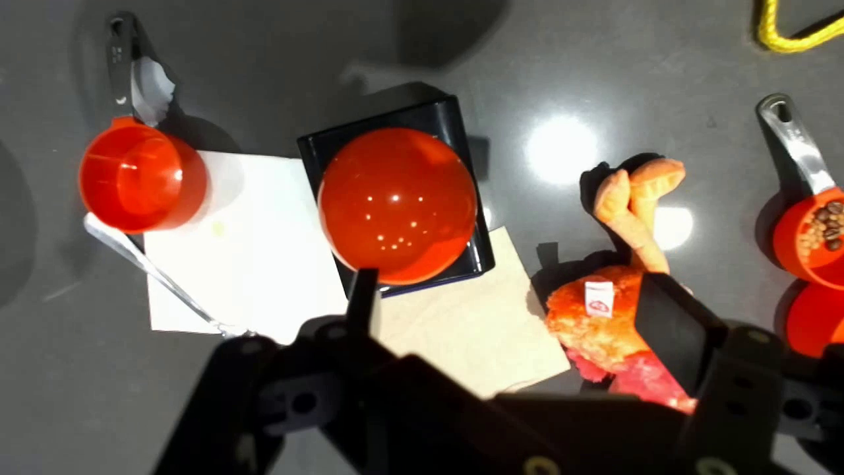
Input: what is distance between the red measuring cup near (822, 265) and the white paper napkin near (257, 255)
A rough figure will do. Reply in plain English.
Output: 41 centimeters or so.
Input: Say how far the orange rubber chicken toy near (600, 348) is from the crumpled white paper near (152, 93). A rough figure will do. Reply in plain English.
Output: Best guess: 35 centimeters.
